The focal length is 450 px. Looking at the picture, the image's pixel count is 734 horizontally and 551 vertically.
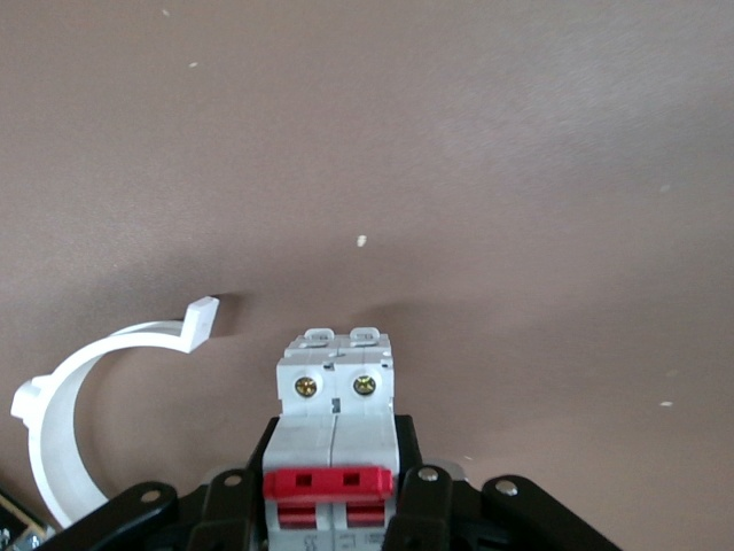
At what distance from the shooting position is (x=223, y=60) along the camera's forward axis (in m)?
0.19

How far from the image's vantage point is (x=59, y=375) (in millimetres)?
191

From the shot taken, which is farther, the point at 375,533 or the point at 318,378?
the point at 318,378

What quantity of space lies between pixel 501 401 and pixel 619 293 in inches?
2.81

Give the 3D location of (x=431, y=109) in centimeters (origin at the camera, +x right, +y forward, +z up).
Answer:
(2.6, 18.6, 7.1)

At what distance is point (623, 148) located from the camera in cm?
18.5

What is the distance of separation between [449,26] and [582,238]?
0.344 feet

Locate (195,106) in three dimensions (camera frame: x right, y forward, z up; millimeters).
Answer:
(-76, 191, 74)

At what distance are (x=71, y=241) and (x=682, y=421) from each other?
29.5 cm

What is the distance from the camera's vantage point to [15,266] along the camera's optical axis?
0.680 feet

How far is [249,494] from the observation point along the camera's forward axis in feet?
0.36

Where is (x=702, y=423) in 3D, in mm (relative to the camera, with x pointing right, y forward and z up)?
(153, 202, -67)

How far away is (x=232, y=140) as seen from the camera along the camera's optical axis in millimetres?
193

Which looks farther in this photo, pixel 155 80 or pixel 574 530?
pixel 155 80

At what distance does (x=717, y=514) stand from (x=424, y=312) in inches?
6.71

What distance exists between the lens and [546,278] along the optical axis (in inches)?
7.69

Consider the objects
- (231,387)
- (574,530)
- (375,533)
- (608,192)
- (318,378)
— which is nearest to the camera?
(574,530)

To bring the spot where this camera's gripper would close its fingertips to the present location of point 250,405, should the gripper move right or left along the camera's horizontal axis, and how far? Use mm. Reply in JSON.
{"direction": "left", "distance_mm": 46}

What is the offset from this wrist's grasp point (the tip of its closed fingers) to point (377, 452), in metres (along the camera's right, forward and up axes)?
(0.013, -0.044, 0.012)

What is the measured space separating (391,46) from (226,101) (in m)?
0.07

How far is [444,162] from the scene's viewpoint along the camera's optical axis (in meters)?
0.19

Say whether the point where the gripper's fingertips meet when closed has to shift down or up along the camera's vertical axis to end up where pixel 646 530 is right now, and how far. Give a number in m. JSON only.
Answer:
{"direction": "down", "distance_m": 0.063}

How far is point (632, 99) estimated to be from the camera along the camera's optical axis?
0.18 m

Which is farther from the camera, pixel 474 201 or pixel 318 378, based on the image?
pixel 474 201

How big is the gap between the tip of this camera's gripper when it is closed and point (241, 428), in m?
0.07

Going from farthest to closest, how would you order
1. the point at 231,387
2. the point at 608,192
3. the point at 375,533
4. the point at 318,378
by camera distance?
1. the point at 231,387
2. the point at 608,192
3. the point at 318,378
4. the point at 375,533
